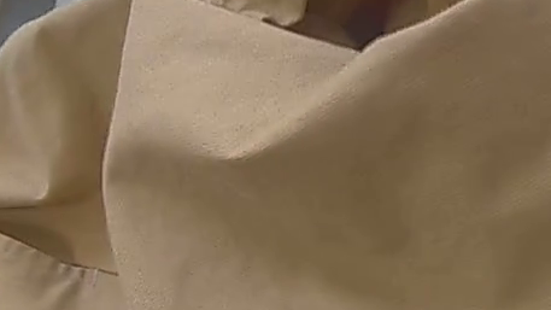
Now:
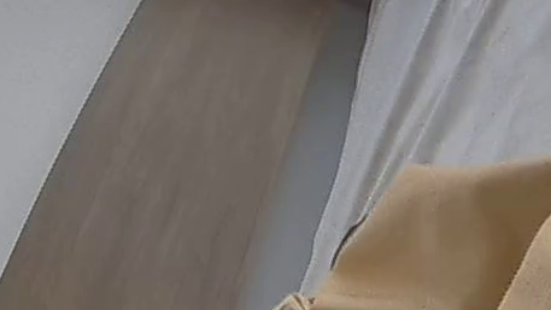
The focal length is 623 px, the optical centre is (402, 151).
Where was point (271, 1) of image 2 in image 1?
out of view
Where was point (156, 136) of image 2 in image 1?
out of view
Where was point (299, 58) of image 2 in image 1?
out of view
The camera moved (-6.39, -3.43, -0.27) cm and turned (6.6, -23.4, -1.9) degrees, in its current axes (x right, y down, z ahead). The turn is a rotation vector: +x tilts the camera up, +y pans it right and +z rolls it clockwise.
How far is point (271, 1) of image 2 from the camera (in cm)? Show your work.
In image 1: out of view, so can't triangulate
Depth by eye ~ 136.7 cm
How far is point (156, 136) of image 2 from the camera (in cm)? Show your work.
In image 1: out of view, so can't triangulate
Depth by eye ~ 112.8 cm
